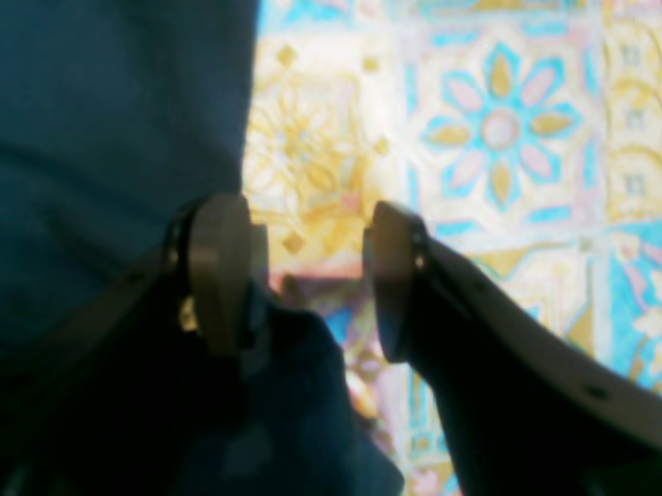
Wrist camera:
> Which one is less deep in the scene, the surface at column 34, row 277 or the surface at column 443, row 472?
surface at column 34, row 277
> Looking at this photo, what's the depth of the surface at column 400, row 123? Give it in millimeters. Leave out the unit.
153
> is the surface at column 607, row 23 nearer to camera compared to the surface at column 40, row 107
(yes/no)
No.
> Give me the range from the camera to the surface at column 609, row 227. Give it in millimeters. Leave out the unit.
170
> Say the depth of the surface at column 475, row 317. Give it in millimeters. Leave out the unit.
72
> How far is the surface at column 475, row 317 away from the surface at column 443, row 472? Give it in millimeters. Leave out the unit.
121
